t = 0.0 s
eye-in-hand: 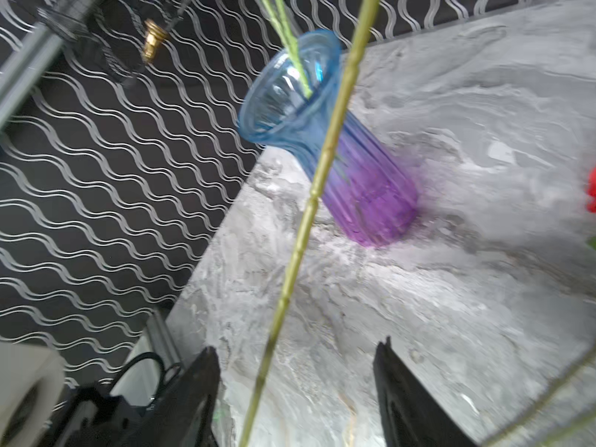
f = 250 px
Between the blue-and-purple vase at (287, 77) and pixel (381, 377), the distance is 23.0 cm.
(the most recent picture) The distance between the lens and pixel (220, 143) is 60.7 cm.
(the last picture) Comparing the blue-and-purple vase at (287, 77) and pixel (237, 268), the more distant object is pixel (237, 268).
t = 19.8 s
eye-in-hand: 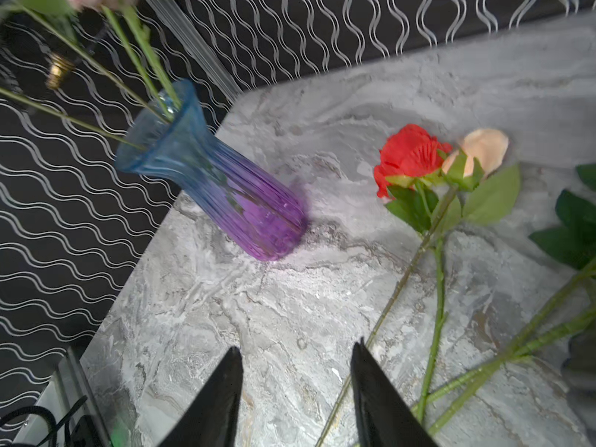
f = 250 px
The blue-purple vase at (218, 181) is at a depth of 26.2 cm.
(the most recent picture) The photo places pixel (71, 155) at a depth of 50.3 cm.
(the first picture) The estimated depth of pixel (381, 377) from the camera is 9.1 cm.
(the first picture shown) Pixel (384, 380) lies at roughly 8.6 cm from the camera.
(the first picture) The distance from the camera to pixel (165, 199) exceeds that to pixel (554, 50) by 26.2 cm.
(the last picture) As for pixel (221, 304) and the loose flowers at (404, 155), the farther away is pixel (221, 304).
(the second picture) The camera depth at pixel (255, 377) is 30.6 cm.
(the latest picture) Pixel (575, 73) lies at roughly 27.1 cm from the camera.
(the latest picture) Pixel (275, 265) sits 36.7 cm from the camera.
